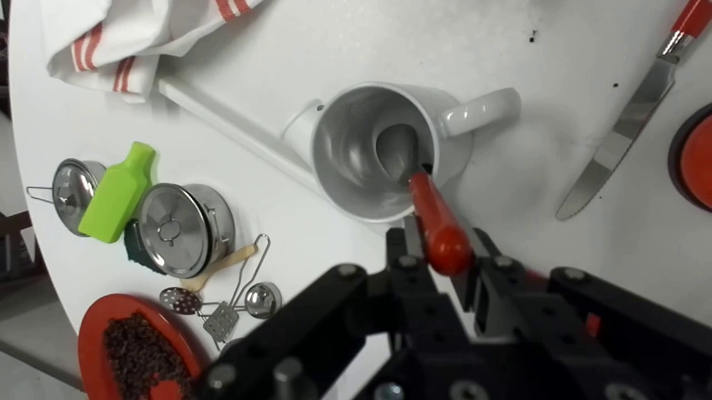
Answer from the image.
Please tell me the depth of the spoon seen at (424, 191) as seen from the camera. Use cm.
19.4 cm.
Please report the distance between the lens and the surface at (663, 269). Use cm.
26.9 cm.
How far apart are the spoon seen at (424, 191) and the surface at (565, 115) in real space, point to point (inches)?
5.7 in.
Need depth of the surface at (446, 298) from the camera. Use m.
0.103 m.
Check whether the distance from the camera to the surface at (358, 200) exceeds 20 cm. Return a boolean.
True
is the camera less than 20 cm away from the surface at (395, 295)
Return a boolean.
True
